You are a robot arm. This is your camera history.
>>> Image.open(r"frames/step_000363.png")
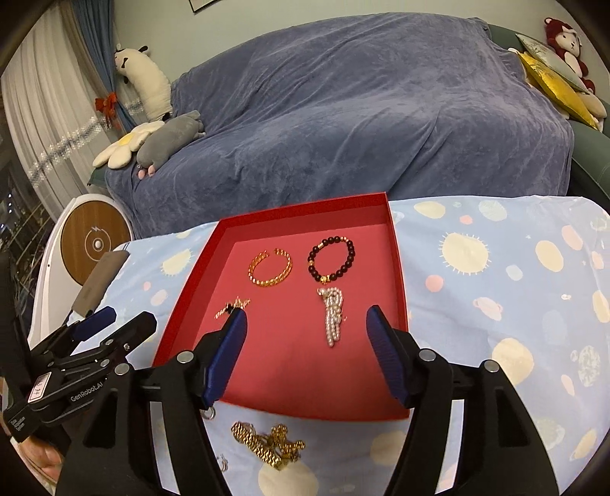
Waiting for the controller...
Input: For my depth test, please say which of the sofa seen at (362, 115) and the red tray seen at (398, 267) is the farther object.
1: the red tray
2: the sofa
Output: 2: the sofa
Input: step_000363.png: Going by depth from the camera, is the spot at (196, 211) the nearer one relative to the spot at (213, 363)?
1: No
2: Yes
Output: 1: No
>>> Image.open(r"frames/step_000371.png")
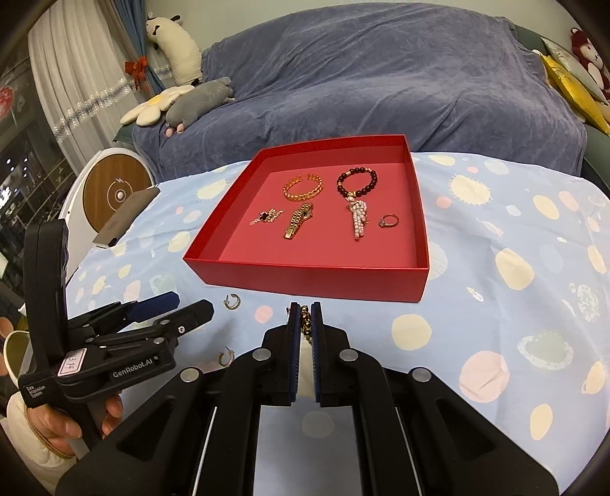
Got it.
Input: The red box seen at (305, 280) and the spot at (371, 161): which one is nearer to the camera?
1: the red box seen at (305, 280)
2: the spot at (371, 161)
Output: 1: the red box seen at (305, 280)
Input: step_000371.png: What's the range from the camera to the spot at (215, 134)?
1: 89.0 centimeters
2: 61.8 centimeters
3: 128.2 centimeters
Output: 1: 89.0 centimeters
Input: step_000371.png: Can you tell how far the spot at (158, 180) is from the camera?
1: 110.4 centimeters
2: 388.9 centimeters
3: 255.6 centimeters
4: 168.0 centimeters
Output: 1: 110.4 centimeters
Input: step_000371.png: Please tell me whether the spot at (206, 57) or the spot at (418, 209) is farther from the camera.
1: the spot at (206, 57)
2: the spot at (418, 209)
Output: 1: the spot at (206, 57)
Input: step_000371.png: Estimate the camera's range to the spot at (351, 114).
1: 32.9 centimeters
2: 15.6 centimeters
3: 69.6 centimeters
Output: 3: 69.6 centimeters
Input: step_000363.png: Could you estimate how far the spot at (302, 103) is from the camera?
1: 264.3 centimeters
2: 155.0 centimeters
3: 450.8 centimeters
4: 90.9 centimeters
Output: 4: 90.9 centimeters
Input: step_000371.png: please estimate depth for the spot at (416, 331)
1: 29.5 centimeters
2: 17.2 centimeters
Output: 2: 17.2 centimeters
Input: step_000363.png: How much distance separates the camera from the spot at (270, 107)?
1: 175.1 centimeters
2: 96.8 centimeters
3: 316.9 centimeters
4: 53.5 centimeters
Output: 2: 96.8 centimeters
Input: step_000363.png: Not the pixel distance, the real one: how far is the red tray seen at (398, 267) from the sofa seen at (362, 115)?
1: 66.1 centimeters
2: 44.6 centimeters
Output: 1: 66.1 centimeters
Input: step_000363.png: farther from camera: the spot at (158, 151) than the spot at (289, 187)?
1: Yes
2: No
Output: 1: Yes
